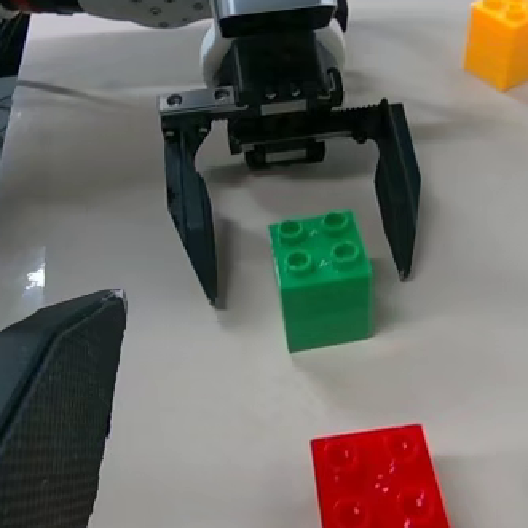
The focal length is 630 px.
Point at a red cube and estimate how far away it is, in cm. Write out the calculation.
Position in the image: (383, 508)
Edges: (321, 518), (444, 500)
Size in the image = √((444 - 321)² + (518 - 500)²) = 124 px
Physical size ≈ 3.2 cm
Depth = focal length × physical size / size in the image = 630 × 3.2 / 124 = 16.3 cm
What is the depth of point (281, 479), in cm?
20.3
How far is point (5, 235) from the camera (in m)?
0.297
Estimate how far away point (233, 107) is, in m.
0.259
